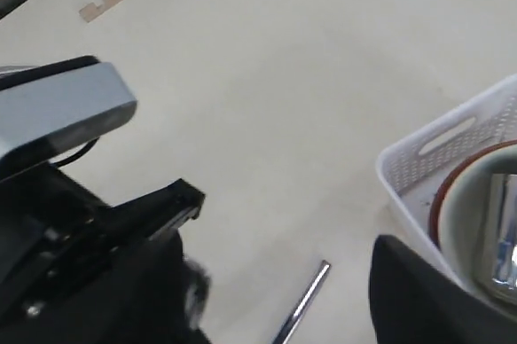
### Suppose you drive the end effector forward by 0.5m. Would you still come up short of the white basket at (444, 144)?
No.

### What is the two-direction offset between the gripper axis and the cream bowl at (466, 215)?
14.8cm to the right, then 8.3cm down.

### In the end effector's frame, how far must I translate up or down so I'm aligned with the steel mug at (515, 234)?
7.7cm down.

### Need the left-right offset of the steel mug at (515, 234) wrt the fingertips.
16.3cm to the right.

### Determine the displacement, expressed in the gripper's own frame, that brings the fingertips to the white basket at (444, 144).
15.0cm to the right, then 4.9cm down, then 24.5cm forward.

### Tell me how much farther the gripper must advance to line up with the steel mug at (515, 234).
14.9cm.

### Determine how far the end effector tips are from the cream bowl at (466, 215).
25.1cm.

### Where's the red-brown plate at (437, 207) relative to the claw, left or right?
Right.

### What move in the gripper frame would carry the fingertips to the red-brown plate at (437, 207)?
13.8cm to the right, then 9.1cm down, then 21.4cm forward.

